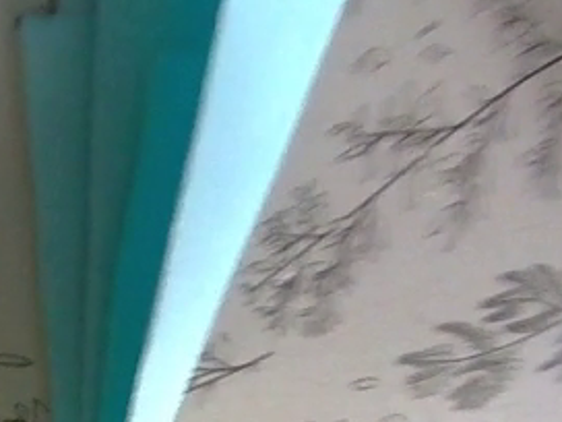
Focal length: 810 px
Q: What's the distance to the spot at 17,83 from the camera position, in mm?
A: Somewhere near 100 mm.
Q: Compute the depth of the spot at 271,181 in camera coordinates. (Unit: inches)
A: Roughly 4.9 in.
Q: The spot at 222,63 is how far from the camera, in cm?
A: Looks like 11.6 cm.
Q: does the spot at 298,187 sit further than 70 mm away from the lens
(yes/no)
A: Yes.
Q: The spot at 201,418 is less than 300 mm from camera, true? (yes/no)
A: Yes.
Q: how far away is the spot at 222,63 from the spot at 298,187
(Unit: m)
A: Roughly 0.024 m.
